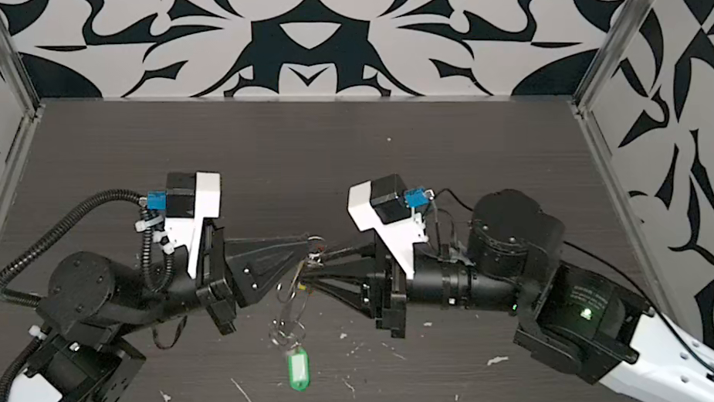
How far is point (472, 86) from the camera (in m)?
1.267
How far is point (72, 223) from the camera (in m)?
0.447
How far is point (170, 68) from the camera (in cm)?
120.2
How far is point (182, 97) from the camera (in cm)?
126.9
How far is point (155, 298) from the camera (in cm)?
53.5
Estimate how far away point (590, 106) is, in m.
1.253
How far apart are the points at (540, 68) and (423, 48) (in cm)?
25.6
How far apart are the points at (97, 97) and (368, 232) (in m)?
0.928
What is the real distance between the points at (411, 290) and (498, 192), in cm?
11.8
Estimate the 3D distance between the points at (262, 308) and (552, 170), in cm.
78.9
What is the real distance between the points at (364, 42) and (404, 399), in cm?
66.5
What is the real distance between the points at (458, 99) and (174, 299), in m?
0.911
